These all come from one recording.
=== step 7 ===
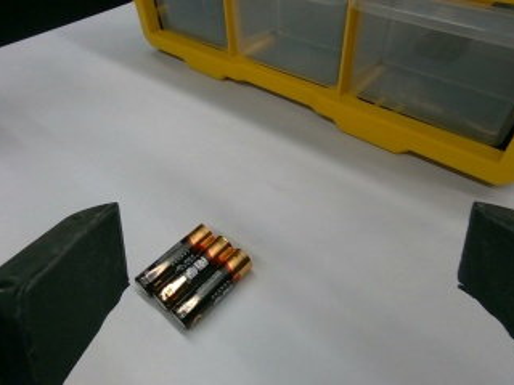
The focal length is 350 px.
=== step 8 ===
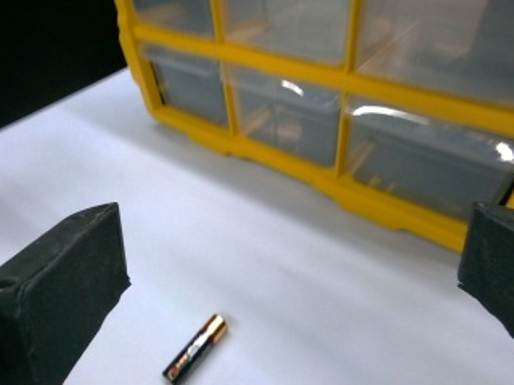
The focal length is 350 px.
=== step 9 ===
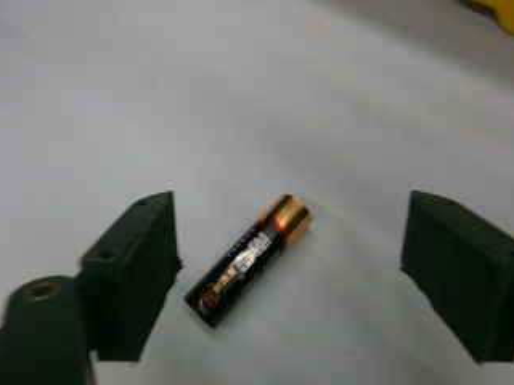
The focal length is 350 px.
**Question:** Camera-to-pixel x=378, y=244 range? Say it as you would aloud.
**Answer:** one hundred twenty-two millimetres

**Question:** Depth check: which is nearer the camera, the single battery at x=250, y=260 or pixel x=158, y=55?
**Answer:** the single battery at x=250, y=260

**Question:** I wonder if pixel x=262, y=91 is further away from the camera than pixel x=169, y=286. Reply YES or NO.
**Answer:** YES

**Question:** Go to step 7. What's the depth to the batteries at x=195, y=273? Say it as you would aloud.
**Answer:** one hundred eighty-eight millimetres

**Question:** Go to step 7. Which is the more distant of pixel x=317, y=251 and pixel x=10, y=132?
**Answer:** pixel x=10, y=132

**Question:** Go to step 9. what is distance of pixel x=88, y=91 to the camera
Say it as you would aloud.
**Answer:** one hundred sixty-nine millimetres

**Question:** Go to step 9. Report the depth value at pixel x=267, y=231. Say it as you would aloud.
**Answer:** one hundred seventeen millimetres

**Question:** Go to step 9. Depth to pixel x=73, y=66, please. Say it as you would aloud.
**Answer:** one hundred seventy-nine millimetres

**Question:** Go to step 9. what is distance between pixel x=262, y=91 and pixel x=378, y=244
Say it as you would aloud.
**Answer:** eighty-five millimetres

